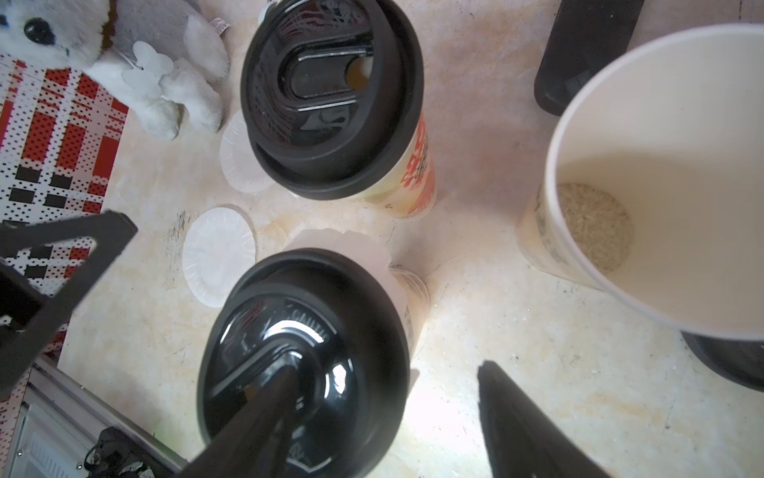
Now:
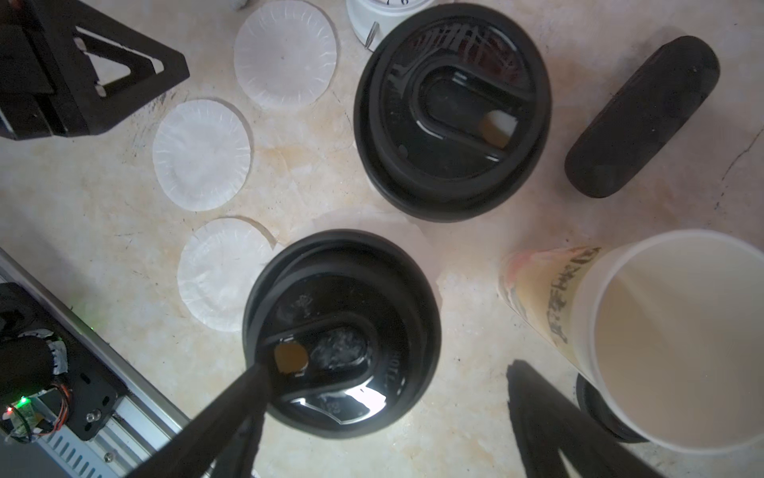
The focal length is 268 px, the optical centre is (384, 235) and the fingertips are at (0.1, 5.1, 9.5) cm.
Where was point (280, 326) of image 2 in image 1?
[223, 371]
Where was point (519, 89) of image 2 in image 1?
[359, 27]
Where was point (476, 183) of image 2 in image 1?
[352, 129]
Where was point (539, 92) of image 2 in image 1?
[372, 16]
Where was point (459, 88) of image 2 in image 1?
[315, 62]
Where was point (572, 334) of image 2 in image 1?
[560, 246]
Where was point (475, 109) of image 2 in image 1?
[334, 69]
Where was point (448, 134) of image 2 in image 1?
[317, 102]
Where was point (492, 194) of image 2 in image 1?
[387, 139]
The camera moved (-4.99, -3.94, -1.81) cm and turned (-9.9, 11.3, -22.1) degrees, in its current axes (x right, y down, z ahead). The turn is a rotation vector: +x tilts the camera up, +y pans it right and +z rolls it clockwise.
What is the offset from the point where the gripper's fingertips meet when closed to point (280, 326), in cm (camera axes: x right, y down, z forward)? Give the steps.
Match in image 1: (223, 371)
Lens distortion: small
Corrected for the turn = (223, 371) rotated by (9.9, -11.3, 22.1) degrees = (115, 249)
Parallax in x = 115 − 280 = -165 px
Pixels from centre = 115 − 384 = -269 px
Depth = (focal length × move right − pixels from centre × move ahead) ÷ parallax = (268 × (-4.99) − (-269) × (-1.81)) ÷ (-165) = (-1337.32 − 486.89) ÷ (-165) = -1824.21 ÷ (-165) = 11.1 cm
Right of the camera ≈ -4.3 cm
Down from the camera ≈ 3.5 cm
Offset = (right, down, depth) − fingertips = (-4.3, 3.5, 11.1) − (0.1, 5.1, 9.5) = (-4.4, -1.6, 1.6) cm
If I closed now, would that point be between the fingertips? no
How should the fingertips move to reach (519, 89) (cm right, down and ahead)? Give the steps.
Match in image 1: (359, 27)
Lens distortion: small
Corrected for the turn = (359, 27) rotated by (9.9, -11.3, 22.1) degrees = (403, -65)
Parallax in y = -65 − 89 = -154 px
Pixels from centre = -65 − 235 = -300 px
Depth = (focal length × move down − pixels from centre × move ahead) ÷ parallax = (268 × (-3.94) − (-300) × (-1.81)) ÷ (-154) = (-1055.92 − 543) ÷ (-154) = -1598.92 ÷ (-154) = 10.4 cm
Right of the camera ≈ 5.2 cm
Down from the camera ≈ -5.3 cm
Offset = (right, down, depth) − fingertips = (5.2, -5.3, 10.4) − (0.1, 5.1, 9.5) = (5.1, -10.4, 0.9) cm
If I closed now, would that point be between the fingertips? no
